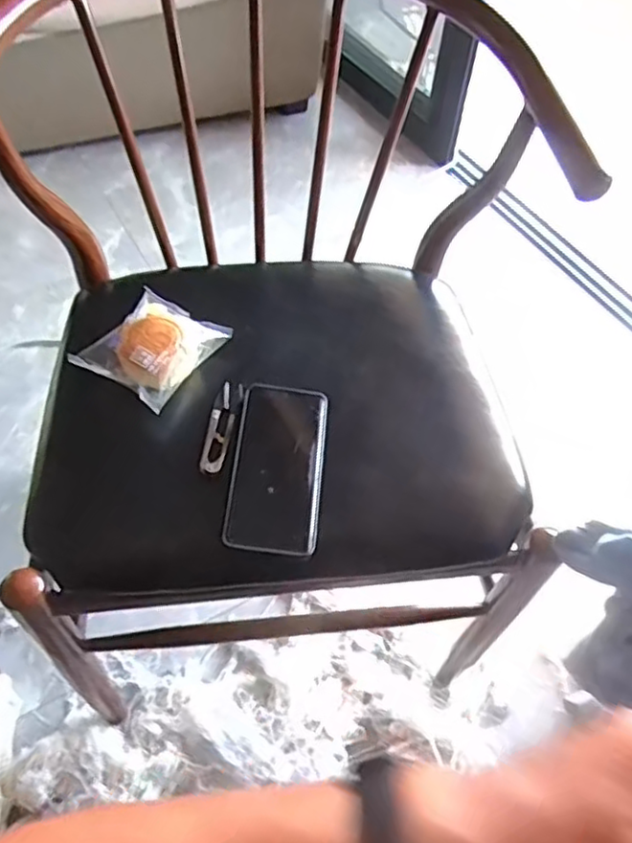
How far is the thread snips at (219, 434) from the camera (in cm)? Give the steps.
Edge pixels: (232, 384), (205, 474)
Physical span parallel to the image plane ~ 8.7 cm
Span in pixels = sqrt((232 - 205)**2 + (474 - 384)**2) = 94 px
Focal length ~ 670 px
Depth = focal length * physical span / span in pixels = 670 * 8.7 / 94 = 62.0 cm
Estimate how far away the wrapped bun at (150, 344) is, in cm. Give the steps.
Edge pixels: (68, 360), (232, 330)
Physical span parallel to the image plane ~ 15.9 cm
Span in pixels = sqrt((232 - 68)**2 + (360 - 330)**2) = 167 px
Depth = focal length * physical span / span in pixels = 670 * 15.9 / 167 = 63.8 cm
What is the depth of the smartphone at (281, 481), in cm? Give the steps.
Edge pixels: (290, 388), (266, 553)
Physical span parallel to the image plane ~ 14.7 cm
Span in pixels = sqrt((290 - 266)**2 + (553 - 388)**2) = 167 px
Depth = focal length * physical span / span in pixels = 670 * 14.7 / 167 = 59.0 cm
